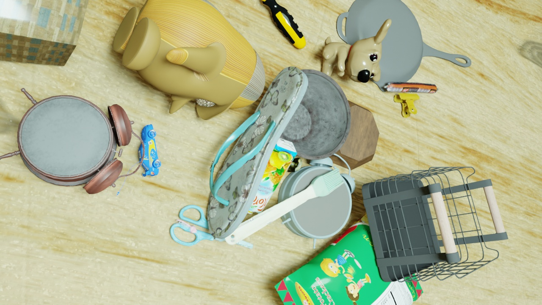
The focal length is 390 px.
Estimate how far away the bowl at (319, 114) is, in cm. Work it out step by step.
Edge pixels: (332, 78), (306, 159)
True size across the line of sight ≈ 14.0 cm
Apparent size = √((332 − 306)² + (159 − 78)²) = 85 px
Distance = focal length × true size / apparent size = 390 × 14.0 / 85 = 64.2 cm
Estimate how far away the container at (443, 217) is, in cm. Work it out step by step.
Edge pixels: (368, 223), (503, 223)
True size across the line of sight ≈ 22.4 cm
Apparent size = 503 − 368 = 135 px
Distance = focal length × true size / apparent size = 390 × 22.4 / 135 = 64.7 cm
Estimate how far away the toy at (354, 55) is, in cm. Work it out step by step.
Edge pixels: (322, 50), (381, 50)
True size across the line of sight ≈ 10.5 cm
Apparent size = 381 − 322 = 59 px
Distance = focal length × true size / apparent size = 390 × 10.5 / 59 = 69.4 cm
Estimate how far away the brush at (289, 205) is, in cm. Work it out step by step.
Edge pixels: (225, 238), (341, 176)
True size across the line of sight ≈ 20.4 cm
Apparent size = √((341 − 225)² + (238 − 176)²) = 132 px
Distance = focal length × true size / apparent size = 390 × 20.4 / 132 = 60.3 cm
